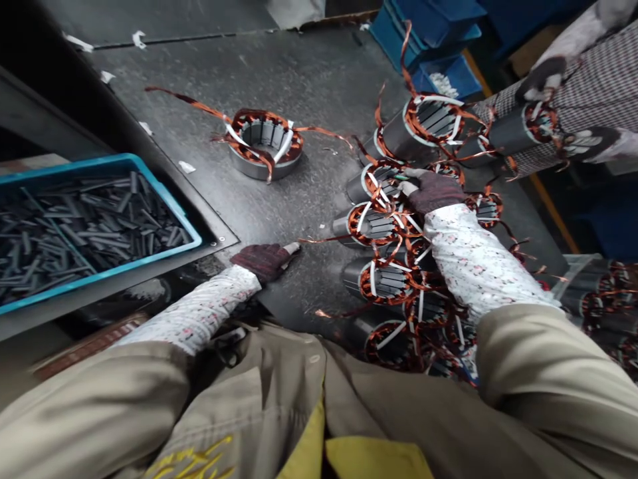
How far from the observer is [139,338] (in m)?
0.225

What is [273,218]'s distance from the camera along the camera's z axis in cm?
45.6

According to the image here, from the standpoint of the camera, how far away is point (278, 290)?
44.8 cm

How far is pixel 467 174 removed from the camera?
2.197 ft

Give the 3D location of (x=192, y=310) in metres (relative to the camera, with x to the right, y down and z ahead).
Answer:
(-0.165, 0.123, 0.278)

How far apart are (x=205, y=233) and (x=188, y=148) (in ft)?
0.714

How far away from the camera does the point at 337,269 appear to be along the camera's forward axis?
1.603ft

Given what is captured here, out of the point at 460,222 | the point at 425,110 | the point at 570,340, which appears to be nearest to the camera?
the point at 570,340

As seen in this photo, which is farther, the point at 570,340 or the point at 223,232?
the point at 223,232

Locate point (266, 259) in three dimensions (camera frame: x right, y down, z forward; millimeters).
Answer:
(-96, 49, 389)

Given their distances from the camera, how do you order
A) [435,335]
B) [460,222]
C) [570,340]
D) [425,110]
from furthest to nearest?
1. [435,335]
2. [425,110]
3. [460,222]
4. [570,340]

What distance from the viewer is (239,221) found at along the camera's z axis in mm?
443

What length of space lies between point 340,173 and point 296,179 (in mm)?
116

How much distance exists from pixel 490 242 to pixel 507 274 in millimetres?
66

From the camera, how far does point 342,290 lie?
48.9cm

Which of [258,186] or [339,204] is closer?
[258,186]

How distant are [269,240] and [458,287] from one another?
365 millimetres

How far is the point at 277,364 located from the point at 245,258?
0.224 meters

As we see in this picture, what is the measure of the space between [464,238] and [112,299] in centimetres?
128.0

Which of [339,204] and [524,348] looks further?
[339,204]

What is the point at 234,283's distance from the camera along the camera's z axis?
0.358m

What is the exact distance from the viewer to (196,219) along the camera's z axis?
0.404m

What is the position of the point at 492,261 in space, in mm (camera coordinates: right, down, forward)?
(244, 42, 282)
